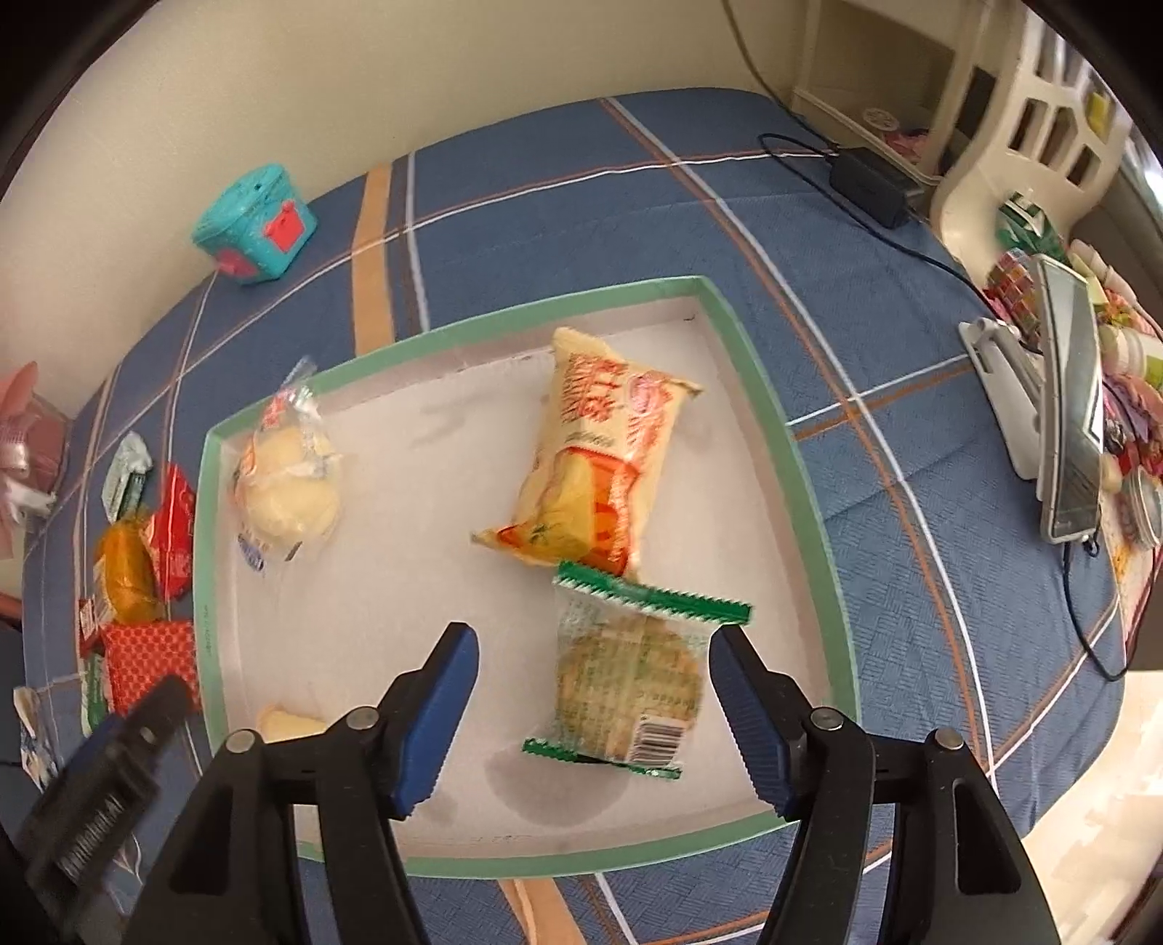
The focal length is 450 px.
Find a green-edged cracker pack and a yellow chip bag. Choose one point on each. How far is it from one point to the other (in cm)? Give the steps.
Green-edged cracker pack: at (633, 677), depth ~ 14.0 cm
Yellow chip bag: at (597, 466), depth ~ 14.9 cm
Gap across the image ~ 7.1 cm
Depth gap = 14.9 - 14.0 = 0.9 cm
Distance = sqrt(gap across the image**2 + depth gap**2) = sqrt(7.1**2 + 0.9**2) = 7.2 cm
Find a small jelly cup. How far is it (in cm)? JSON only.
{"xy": [288, 724], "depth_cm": 14.6}
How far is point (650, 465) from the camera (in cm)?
15.9
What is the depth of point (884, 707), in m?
0.153
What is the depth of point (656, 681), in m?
0.140
